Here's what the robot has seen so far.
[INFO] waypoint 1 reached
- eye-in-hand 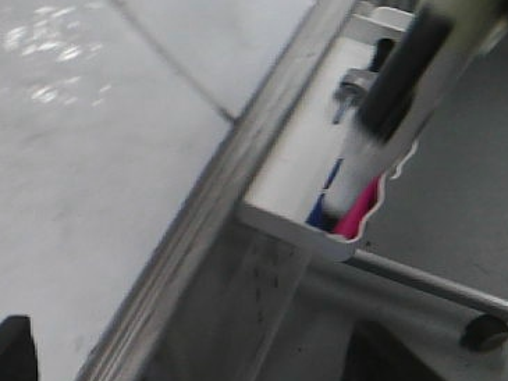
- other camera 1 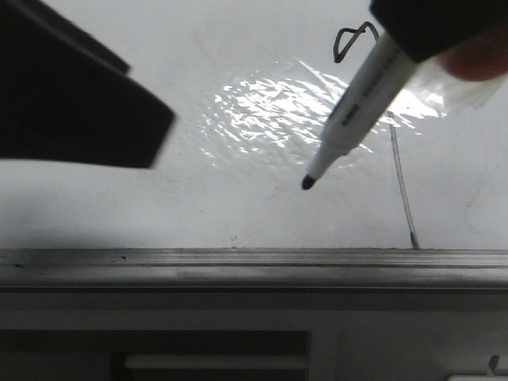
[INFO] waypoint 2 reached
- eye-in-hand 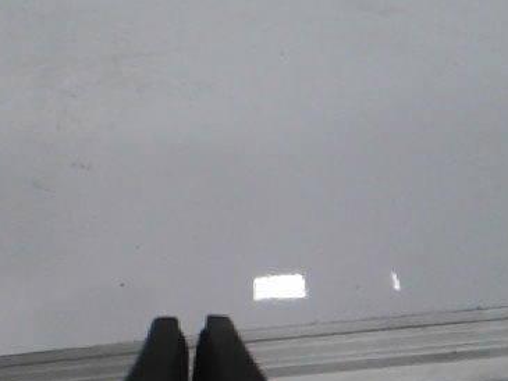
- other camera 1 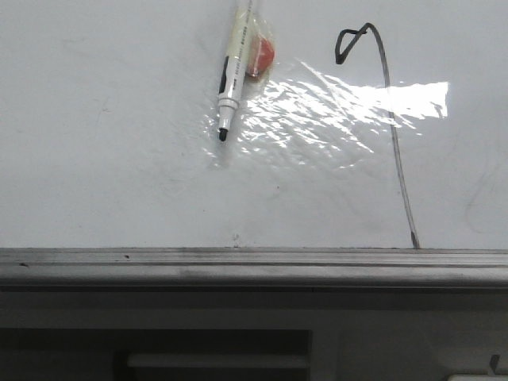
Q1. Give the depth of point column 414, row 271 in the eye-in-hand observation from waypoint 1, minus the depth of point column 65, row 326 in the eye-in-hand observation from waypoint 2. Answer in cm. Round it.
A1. 108 centimeters

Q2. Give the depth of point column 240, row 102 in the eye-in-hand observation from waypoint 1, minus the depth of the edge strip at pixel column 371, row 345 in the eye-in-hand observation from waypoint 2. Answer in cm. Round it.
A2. 12 centimeters

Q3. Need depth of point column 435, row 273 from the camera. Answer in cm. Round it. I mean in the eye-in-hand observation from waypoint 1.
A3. Approximately 127 centimeters

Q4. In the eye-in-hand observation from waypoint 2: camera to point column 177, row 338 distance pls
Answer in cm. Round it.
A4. Approximately 10 centimeters

